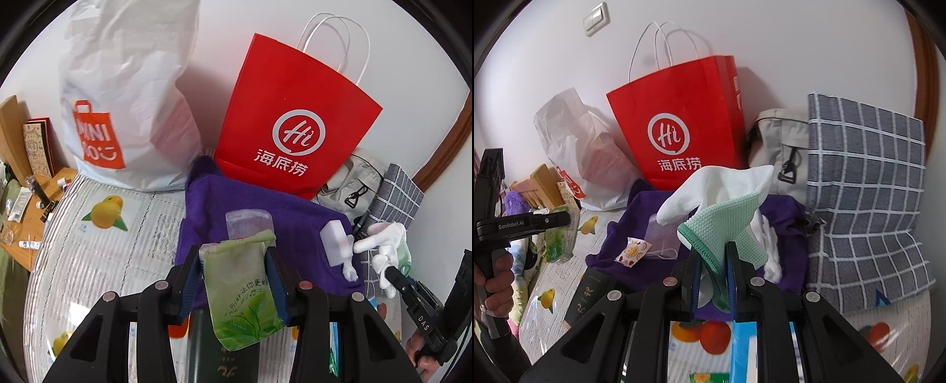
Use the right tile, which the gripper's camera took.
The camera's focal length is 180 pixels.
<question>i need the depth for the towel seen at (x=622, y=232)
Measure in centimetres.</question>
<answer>33.2</answer>
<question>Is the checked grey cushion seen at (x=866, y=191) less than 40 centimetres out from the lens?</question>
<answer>Yes</answer>
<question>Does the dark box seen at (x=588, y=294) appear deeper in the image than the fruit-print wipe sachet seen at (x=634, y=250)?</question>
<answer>No</answer>
